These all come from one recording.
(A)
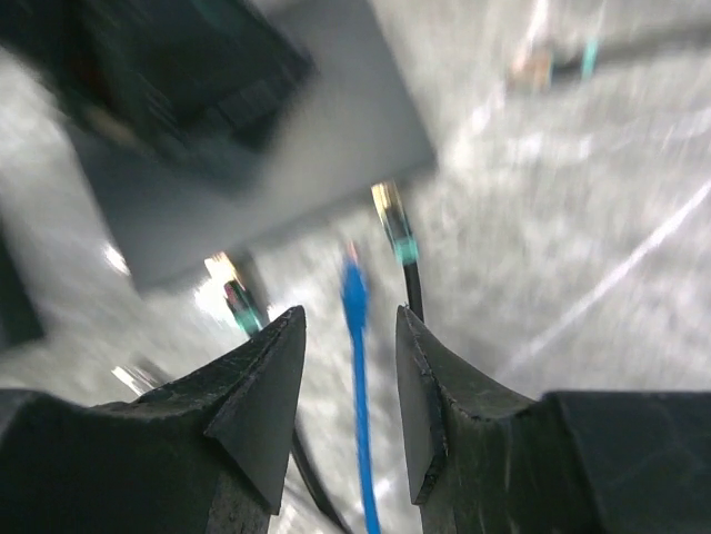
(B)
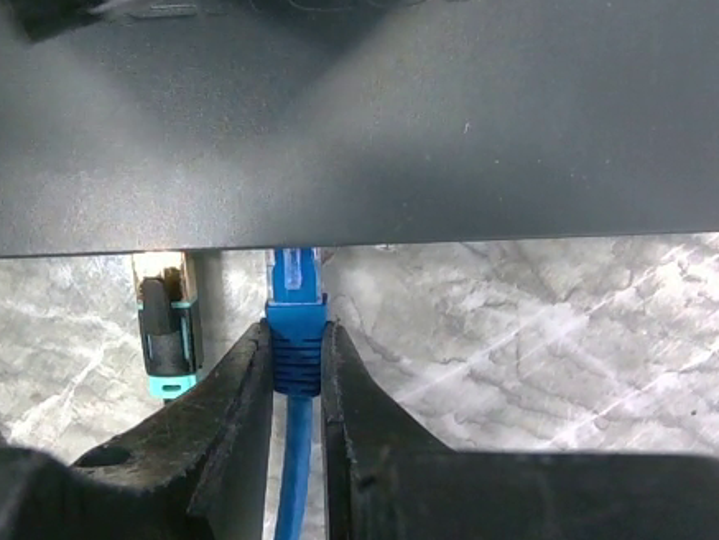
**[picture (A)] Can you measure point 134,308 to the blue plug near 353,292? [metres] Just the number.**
0.122

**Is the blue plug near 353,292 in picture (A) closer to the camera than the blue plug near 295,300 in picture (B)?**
Nope.

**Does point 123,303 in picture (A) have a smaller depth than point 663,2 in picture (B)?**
Nope.

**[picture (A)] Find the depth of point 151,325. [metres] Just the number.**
0.240

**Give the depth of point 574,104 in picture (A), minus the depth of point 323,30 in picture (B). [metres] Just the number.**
0.102

